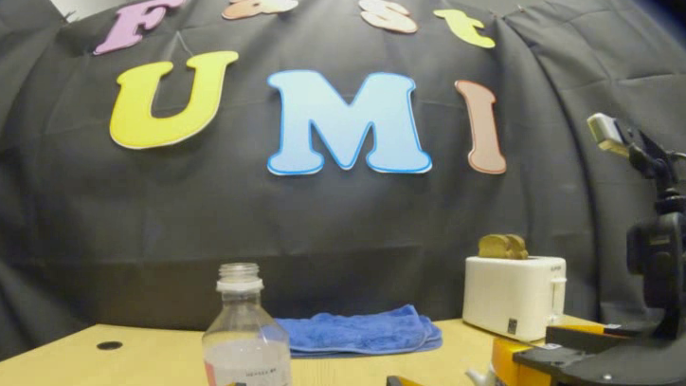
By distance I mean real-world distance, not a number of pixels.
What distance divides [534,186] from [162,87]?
110.3 centimetres

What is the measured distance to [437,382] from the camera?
1.083 ft

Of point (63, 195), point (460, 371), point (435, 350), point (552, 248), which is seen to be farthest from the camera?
point (552, 248)

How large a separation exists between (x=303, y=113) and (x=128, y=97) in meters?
0.494

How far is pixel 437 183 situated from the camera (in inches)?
28.66

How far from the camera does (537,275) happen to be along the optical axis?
1.515 ft

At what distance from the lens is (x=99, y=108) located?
2.047 ft

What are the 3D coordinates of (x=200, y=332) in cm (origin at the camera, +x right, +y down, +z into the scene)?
(-32.5, 35.1, 56.4)

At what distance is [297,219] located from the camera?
64.4 centimetres

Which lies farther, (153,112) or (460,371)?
(153,112)

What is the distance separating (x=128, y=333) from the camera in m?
0.507

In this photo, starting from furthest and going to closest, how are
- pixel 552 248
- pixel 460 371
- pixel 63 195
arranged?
1. pixel 552 248
2. pixel 63 195
3. pixel 460 371

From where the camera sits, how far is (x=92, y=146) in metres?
0.595

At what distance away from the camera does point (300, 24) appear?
0.796 m

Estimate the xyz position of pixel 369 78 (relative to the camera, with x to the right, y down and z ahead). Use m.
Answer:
(0.076, -0.352, 0.760)

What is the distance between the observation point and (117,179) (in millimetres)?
592

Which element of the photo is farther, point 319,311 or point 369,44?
point 369,44

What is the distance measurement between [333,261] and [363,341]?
21.5cm

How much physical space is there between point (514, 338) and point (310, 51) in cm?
91.1

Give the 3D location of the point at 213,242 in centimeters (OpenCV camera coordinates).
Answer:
(-27.9, 11.4, 60.3)

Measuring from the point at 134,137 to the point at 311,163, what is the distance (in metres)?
0.457

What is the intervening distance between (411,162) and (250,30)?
640 mm
